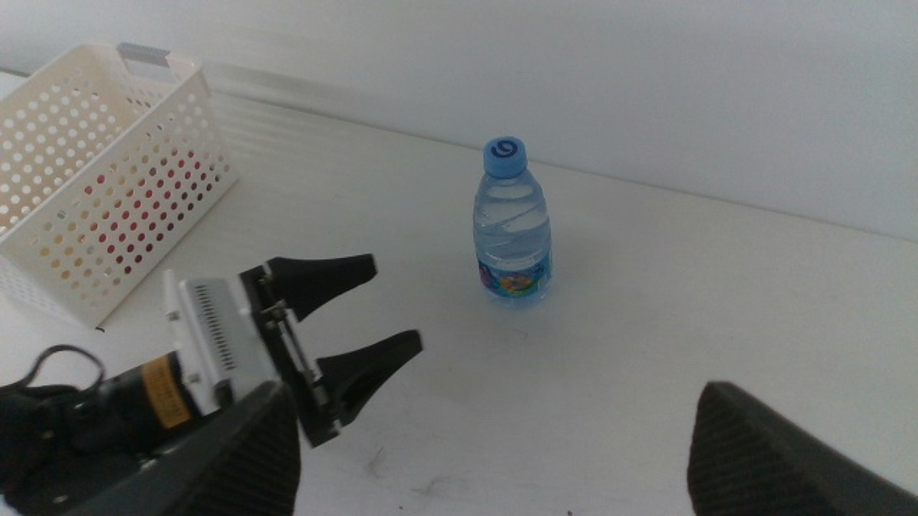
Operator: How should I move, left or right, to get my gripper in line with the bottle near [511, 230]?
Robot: right
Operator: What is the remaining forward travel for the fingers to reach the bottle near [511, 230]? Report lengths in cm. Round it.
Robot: 38
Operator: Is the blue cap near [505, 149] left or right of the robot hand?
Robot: right
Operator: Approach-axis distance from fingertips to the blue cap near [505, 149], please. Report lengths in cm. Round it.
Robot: 36
